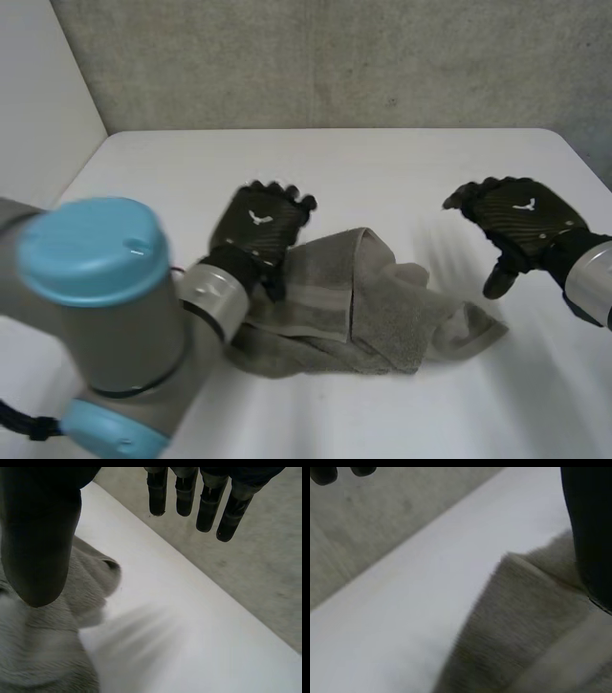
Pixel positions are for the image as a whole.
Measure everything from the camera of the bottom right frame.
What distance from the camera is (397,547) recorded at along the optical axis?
0.745 m

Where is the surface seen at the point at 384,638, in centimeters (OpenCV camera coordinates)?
(-10.7, 8.1, 43.4)

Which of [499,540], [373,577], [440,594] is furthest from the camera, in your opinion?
[373,577]

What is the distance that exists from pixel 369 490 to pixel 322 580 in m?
0.227

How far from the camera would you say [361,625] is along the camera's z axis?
495mm

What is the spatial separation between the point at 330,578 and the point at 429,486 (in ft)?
1.084

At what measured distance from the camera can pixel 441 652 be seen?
1.179 ft

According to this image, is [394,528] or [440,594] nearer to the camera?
[440,594]

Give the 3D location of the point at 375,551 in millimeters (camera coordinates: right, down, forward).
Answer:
(-200, -66, 720)

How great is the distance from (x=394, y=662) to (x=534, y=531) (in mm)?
299

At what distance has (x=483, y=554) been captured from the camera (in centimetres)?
51.3

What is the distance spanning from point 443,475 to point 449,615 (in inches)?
19.66

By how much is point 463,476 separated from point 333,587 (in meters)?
0.442

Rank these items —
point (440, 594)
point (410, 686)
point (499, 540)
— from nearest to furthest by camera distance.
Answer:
point (410, 686)
point (440, 594)
point (499, 540)

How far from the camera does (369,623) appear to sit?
485 millimetres

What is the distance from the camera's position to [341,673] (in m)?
0.409

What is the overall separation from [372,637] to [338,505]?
35.2cm

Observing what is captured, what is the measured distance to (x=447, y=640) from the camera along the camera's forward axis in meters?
0.370

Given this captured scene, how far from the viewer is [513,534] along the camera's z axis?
1.748ft

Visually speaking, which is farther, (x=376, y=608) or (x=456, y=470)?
(x=456, y=470)

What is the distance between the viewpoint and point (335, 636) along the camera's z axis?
1.653 ft

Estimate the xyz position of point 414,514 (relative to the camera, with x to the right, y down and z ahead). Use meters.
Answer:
(-0.116, -0.163, 0.761)

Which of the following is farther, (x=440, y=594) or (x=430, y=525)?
(x=430, y=525)
